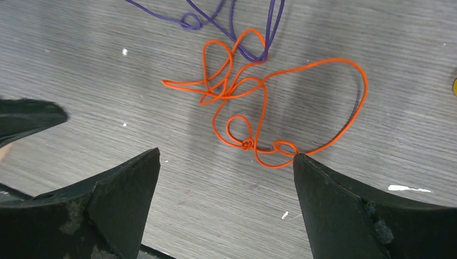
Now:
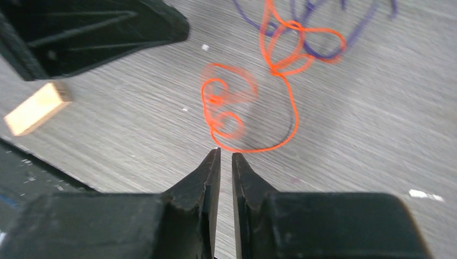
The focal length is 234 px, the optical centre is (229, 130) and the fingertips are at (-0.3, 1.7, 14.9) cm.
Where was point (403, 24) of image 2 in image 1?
out of view
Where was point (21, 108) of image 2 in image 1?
out of view
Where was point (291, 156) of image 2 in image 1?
[244, 162]
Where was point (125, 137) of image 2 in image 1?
[79, 160]
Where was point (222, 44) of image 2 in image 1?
[141, 45]
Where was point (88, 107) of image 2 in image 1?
[37, 135]
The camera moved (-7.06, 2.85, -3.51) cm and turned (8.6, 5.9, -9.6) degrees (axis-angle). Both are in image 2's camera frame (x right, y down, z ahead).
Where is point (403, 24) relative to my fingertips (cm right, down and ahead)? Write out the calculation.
In image 1: out of view, so can't triangulate
Depth: about 18.7 cm
Right of the camera: about 14.1 cm
Down from the camera: about -8.6 cm
From the fingertips = (right, down, depth) - fingertips = (14.1, -8.6, 18.7) - (-0.3, 1.7, 14.9) = (14.4, -10.3, 3.8) cm
If I closed now, would that point be between the fingertips? no
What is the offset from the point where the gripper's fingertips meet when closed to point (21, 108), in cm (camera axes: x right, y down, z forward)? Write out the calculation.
In image 1: out of view, so can't triangulate
Depth: about 25.2 cm
Right of the camera: about -22.8 cm
Down from the camera: about -2.4 cm
From the fingertips = (right, down, depth) - fingertips = (-22.8, -2.4, 25.2) - (-0.3, 1.7, 14.9) = (-22.5, -4.1, 10.3) cm
If I closed now, would that point be between the fingertips? no
